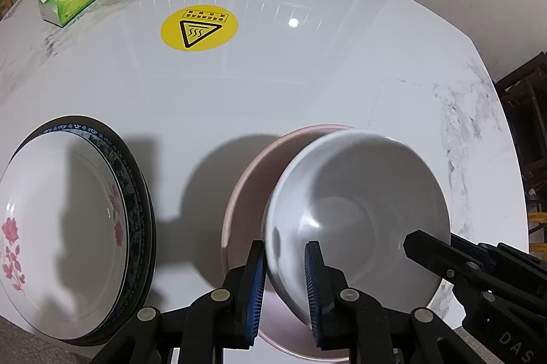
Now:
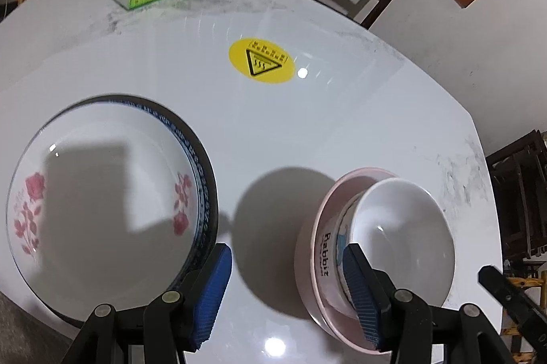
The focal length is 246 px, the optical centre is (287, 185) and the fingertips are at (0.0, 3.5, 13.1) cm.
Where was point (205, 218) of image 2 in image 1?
[142, 222]
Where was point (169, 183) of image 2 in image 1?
[103, 196]
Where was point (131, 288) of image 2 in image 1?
[96, 301]
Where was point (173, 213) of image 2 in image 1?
[113, 224]
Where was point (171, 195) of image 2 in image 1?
[108, 207]
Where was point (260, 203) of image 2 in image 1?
[209, 185]
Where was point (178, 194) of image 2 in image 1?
[113, 204]
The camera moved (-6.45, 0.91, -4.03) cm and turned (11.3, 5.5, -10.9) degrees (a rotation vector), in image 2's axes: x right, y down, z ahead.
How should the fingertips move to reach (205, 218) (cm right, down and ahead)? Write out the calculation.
In image 1: (142, 222)
Lens distortion: too large to triangulate
Depth by eye ≈ 17.7 cm
Right of the camera ≈ -6.2 cm
Down from the camera ≈ 2.5 cm
From the fingertips = (right, down, depth) − fingertips = (-6.2, 2.5, 17.7) − (0.0, 3.5, 13.1) = (-6.2, -1.0, 4.6) cm
Between the fingers? no
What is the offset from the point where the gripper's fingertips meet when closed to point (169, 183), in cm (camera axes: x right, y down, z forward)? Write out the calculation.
In image 1: (103, 196)
Lens distortion: too large to triangulate
Depth by eye ≈ 18.0 cm
Right of the camera ≈ -9.5 cm
Down from the camera ≈ -0.2 cm
From the fingertips = (right, down, depth) − fingertips = (-9.5, -0.2, 18.0) − (0.0, 3.5, 13.1) = (-9.5, -3.7, 4.9) cm
Between the fingers? no
